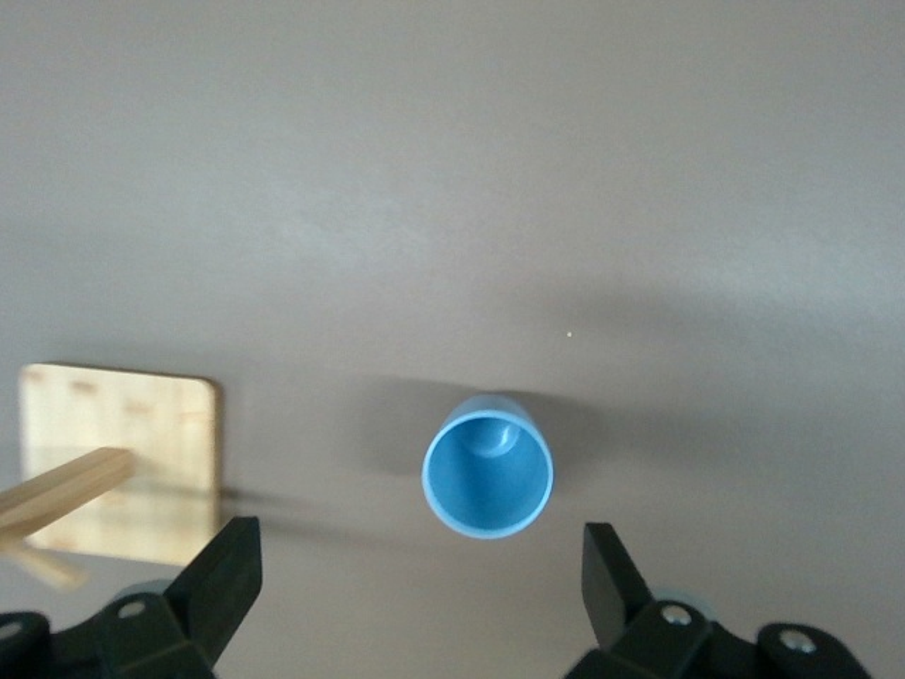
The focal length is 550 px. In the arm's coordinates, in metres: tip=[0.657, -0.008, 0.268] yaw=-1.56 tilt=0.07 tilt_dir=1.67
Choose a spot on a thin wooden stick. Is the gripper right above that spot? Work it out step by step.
Thin wooden stick: at (65, 488)
Where the gripper would land: (463, 406)
Gap right in the image: about -0.271 m
Gap up in the image: about -0.048 m
Image right, in the arm's axes = (cos(yaw), sin(yaw)) = (cos(-1.56), sin(-1.56)) = (0.011, -1.000)
Image up, in the arm's axes = (-sin(yaw), cos(yaw)) = (1.000, 0.011)
Move = gap right * image right + gap up * image up = -0.271 * (0.011, -1.000) + (-0.048) * (1.000, 0.011) = (-0.051, 0.270) m
New position = tip + move = (0.657, -0.008) + (-0.051, 0.270) = (0.606, 0.262) m
Length of the move = sqrt((-0.051)^2 + 0.270^2) = 0.275 m
Lined up (within 0.02 m)? 0.275 >= 0.02, so no
